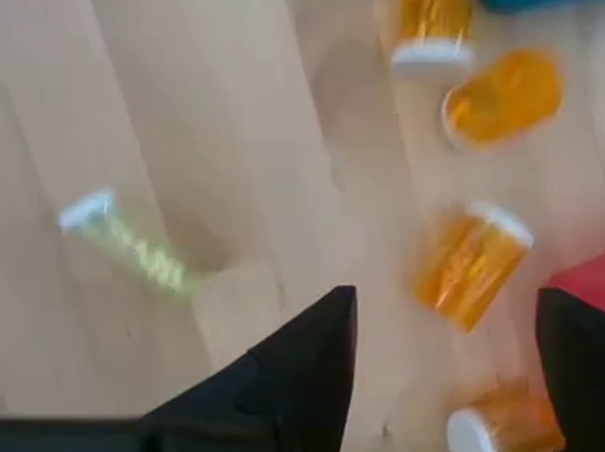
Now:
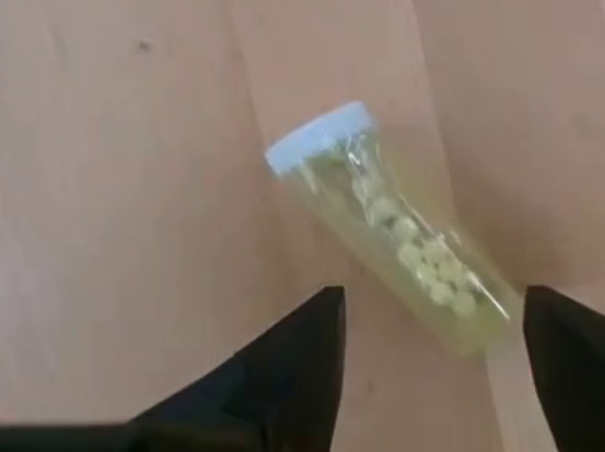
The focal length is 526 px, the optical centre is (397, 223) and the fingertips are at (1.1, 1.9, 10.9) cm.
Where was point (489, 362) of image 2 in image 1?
[194, 310]
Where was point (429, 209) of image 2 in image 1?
[149, 232]
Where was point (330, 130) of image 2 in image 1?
[95, 203]
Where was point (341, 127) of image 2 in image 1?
[98, 195]
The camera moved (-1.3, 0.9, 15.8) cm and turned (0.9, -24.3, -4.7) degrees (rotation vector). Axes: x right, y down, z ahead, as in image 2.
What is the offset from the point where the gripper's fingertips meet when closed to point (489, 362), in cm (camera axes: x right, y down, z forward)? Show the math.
In image 1: (194, 310)
Lens distortion: small
With the camera's turn undone = (194, 310) rotated by (-0.9, 24.3, 4.7) degrees = (420, 305)
Shift in x = 420 - 489 = -69 px
Pixels from centre = 420 - 397 = 23 px
Depth = (focal length * move right - pixels from centre * move ahead) / shift = (526 * (-1.3) - 23 * 15.8) / (-69) = (-683.8 - 363.4) / (-69) = -1047.2 / (-69) = 15.2 cm
Right of the camera = (x - centre x) * depth / focal length = (489 - 397) * 15.2 / 526 = 2.7 cm
Down from the camera = (y - centre y) * depth / focal length = (362 - 223) * 15.2 / 526 = 4.0 cm
Offset = (right, down, depth) - fingertips = (2.7, 4.0, 15.2) - (1.1, 1.9, 10.9) = (1.6, 2.1, 4.3) cm
Between the fingers? no
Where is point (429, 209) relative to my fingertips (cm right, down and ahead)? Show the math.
In image 1: (149, 232)
Lens distortion: too large to triangulate
Estimated depth ~ 14.0 cm
Right of the camera = (x - centre x) * depth / focal length = (429 - 397) * 14.0 / 526 = 0.9 cm
Down from the camera = (y - centre y) * depth / focal length = (209 - 223) * 14.0 / 526 = -0.4 cm
Offset = (right, down, depth) - fingertips = (0.9, -0.4, 14.0) - (1.1, 1.9, 10.9) = (-0.2, -2.3, 3.1) cm
Between the fingers? no
